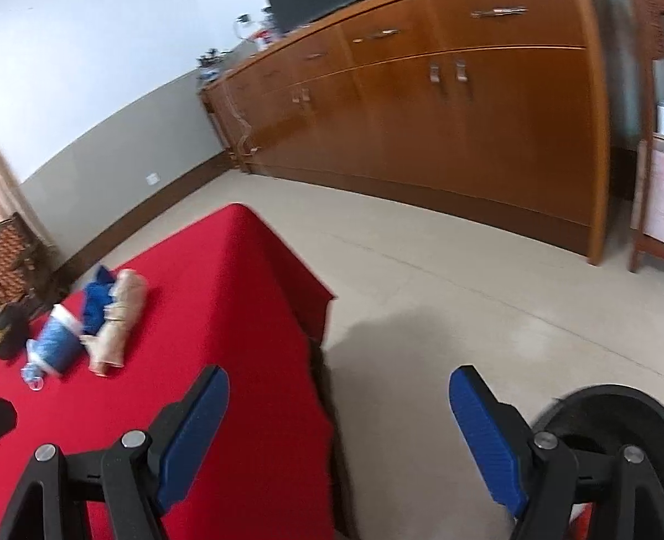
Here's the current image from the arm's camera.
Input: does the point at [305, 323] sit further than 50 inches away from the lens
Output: no
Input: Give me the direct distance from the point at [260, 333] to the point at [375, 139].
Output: 38.1 inches
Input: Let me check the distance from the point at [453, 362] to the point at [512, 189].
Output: 20.1 inches
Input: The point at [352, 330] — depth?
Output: 34.0 inches
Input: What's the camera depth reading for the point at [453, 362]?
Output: 26.9 inches
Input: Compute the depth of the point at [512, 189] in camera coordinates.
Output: 32.8 inches
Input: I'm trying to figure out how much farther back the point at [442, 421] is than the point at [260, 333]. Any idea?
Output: 7.9 inches
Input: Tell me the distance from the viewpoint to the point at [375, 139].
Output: 45.4 inches
